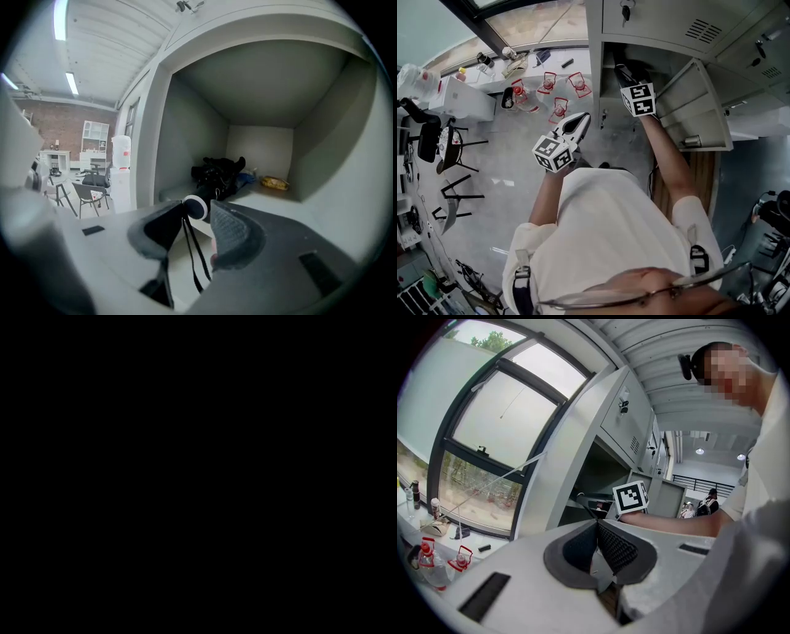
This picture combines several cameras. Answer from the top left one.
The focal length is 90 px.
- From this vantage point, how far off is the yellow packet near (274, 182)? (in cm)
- approx. 25.4cm
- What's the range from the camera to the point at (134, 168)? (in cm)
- approx. 10.3cm
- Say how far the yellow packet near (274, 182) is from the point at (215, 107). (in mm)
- approx. 319mm
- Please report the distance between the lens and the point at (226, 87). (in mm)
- approx. 165mm
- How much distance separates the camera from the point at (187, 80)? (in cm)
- approx. 16.2cm
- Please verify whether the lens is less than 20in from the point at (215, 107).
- yes
